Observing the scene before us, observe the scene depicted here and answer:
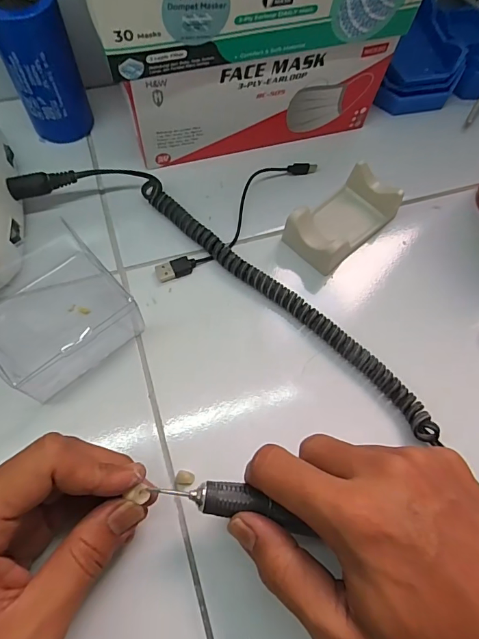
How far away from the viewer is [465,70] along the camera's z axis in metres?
0.378

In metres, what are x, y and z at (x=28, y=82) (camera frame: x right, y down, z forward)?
(-0.152, -0.170, 0.297)

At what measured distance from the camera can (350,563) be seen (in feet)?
0.565

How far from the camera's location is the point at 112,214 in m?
0.326

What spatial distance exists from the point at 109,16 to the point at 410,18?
0.662ft

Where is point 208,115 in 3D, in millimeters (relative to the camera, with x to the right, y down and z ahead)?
(-28, -180, 365)

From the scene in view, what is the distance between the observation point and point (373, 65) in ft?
1.040

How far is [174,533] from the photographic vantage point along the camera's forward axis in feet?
0.793

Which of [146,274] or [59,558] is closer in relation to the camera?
[59,558]

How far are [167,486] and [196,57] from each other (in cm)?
26.7

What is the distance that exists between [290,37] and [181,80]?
114 millimetres

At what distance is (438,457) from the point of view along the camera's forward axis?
0.676ft

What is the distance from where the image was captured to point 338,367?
0.288m

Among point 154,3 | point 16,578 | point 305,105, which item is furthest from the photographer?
point 305,105

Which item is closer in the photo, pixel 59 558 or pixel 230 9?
pixel 59 558

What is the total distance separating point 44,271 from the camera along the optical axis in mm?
301

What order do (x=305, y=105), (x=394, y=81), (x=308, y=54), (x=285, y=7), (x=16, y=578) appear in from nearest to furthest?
(x=16, y=578), (x=285, y=7), (x=308, y=54), (x=305, y=105), (x=394, y=81)

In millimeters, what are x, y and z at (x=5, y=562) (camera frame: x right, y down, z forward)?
(-102, 105, 179)

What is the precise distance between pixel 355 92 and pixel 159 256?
0.208 m

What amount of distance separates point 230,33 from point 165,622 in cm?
34.2

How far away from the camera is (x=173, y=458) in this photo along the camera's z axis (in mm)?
260

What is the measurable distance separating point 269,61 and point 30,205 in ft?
0.678

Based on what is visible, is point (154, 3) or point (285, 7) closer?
point (154, 3)
